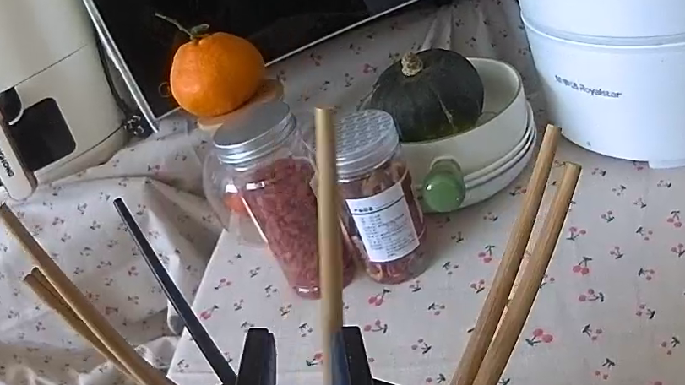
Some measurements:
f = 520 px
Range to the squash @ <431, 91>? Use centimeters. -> 39.6 centimeters
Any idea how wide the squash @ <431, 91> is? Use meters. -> 0.095 meters
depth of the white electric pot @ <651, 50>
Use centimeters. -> 29.2 centimeters
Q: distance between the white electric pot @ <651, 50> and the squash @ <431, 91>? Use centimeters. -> 17.7 centimeters
